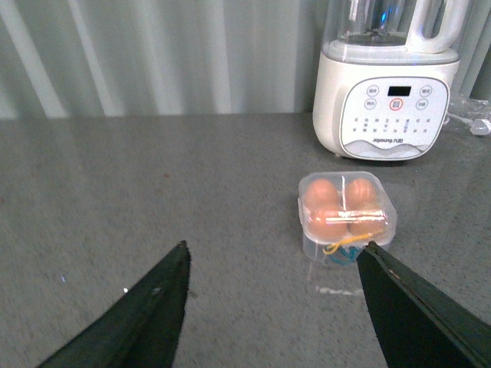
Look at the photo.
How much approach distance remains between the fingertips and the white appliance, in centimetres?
37.5
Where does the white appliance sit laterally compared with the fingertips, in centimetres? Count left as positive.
-19.1
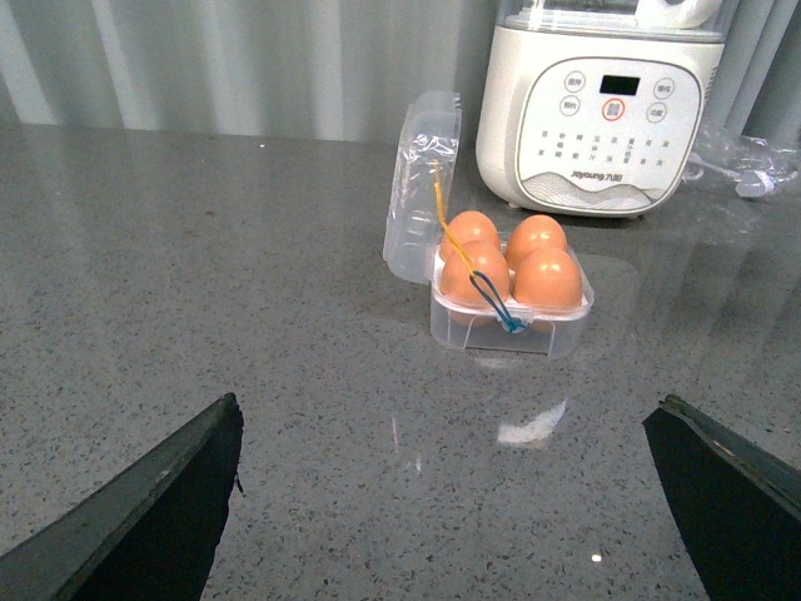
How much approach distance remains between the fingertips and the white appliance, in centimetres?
37.9
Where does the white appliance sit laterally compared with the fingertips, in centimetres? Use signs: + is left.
-15.8
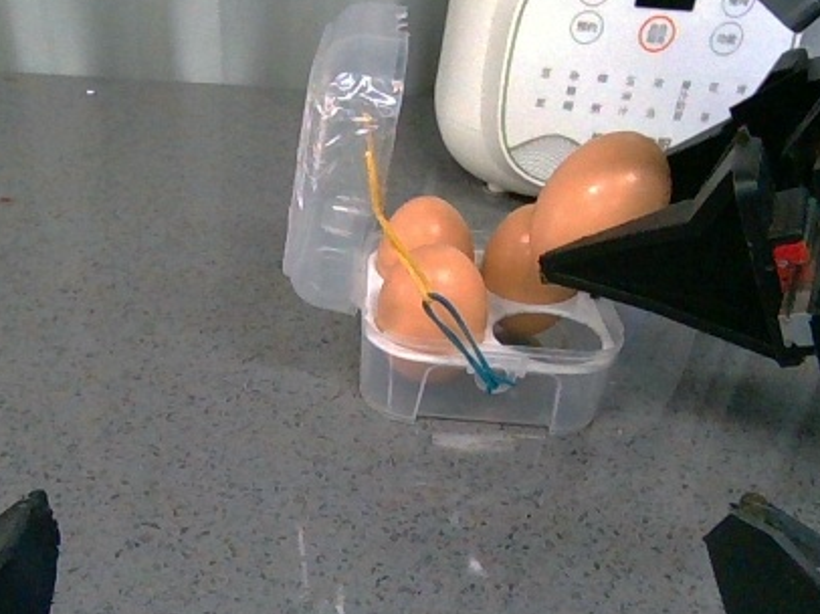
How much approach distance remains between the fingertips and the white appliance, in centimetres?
38.3
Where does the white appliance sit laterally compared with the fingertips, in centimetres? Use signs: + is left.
-14.1
